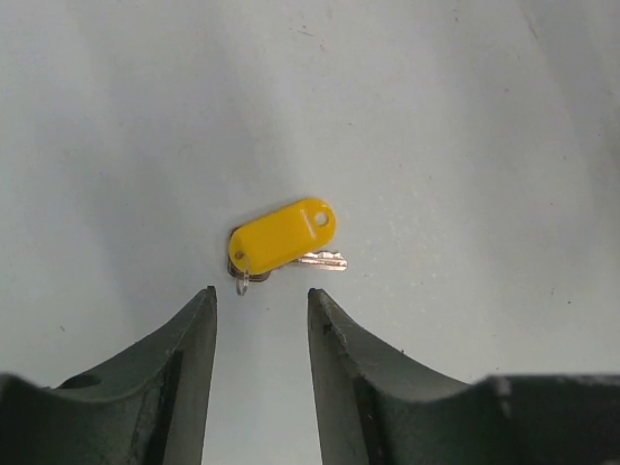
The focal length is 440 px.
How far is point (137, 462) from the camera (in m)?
0.06
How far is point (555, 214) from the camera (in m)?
0.20
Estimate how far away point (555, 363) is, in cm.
20.1
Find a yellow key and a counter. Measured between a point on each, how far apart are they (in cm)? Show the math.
Yellow key: pixel (283, 238), depth ≈ 18.3 cm
Counter: pixel (73, 111), depth ≈ 18.1 cm
Offset in the image plane ≈ 10.2 cm
Depth offset = 18.3 - 18.1 = 0.2 cm
Straight-line distance = √(offset in the image plane² + depth offset²) = √(10.2² + 0.2²) = 10.2 cm
